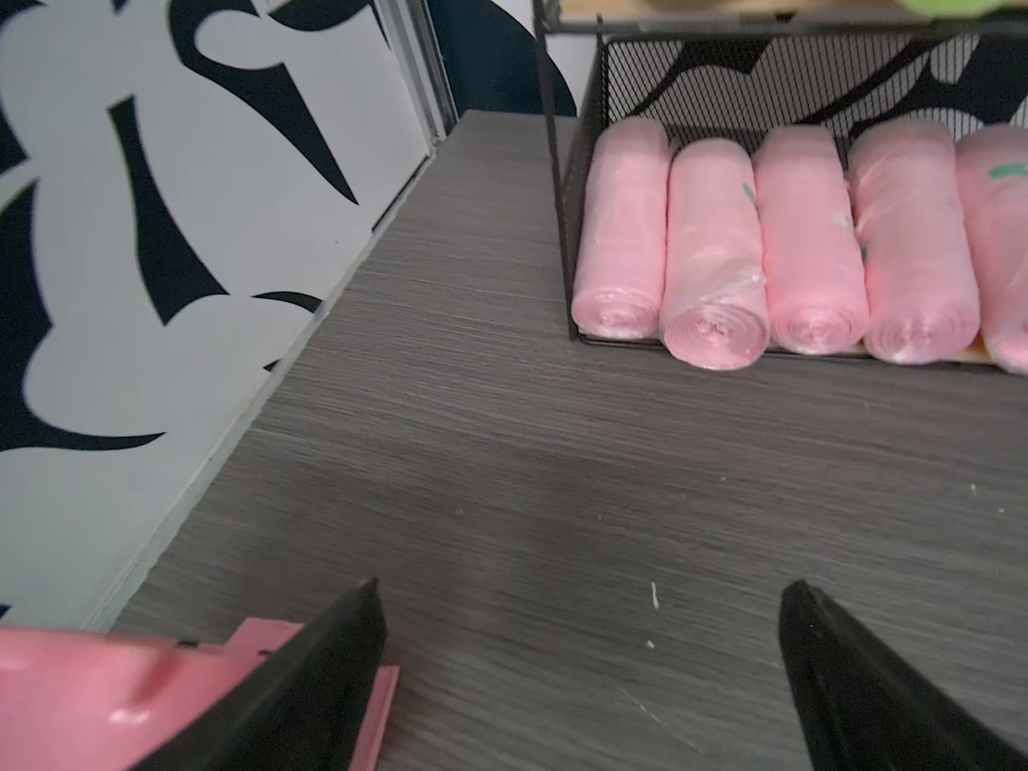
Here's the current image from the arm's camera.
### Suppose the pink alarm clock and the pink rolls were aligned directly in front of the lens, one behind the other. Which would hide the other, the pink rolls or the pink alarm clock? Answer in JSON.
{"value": "the pink alarm clock"}

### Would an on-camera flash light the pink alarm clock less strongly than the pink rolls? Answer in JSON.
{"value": "no"}

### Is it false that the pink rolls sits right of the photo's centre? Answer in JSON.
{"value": "no"}

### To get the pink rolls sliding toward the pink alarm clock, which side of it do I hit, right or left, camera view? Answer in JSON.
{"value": "right"}

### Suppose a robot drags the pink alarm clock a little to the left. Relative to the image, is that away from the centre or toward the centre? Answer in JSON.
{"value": "away from the centre"}

